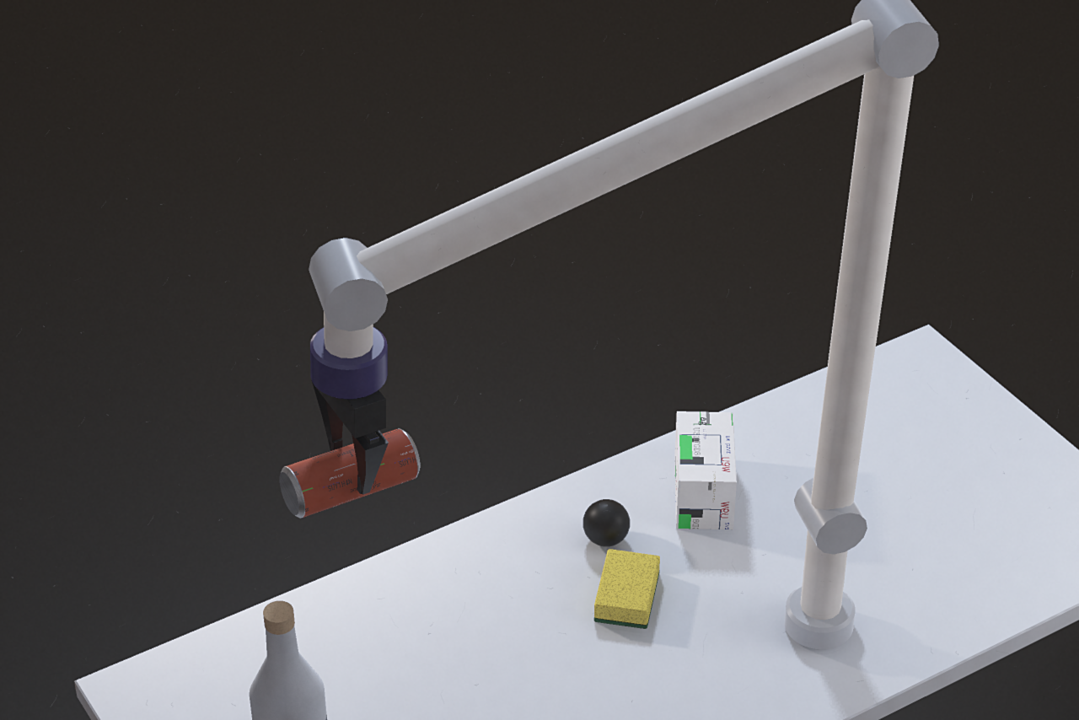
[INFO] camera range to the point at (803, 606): 8.7 ft
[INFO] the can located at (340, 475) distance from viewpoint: 7.5 ft
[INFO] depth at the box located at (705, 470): 9.1 ft
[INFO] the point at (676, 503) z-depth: 9.2 ft
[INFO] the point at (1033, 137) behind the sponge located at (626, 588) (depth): 6.8 ft
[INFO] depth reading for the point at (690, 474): 9.1 ft
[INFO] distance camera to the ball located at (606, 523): 9.0 ft
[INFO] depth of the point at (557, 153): 15.5 ft
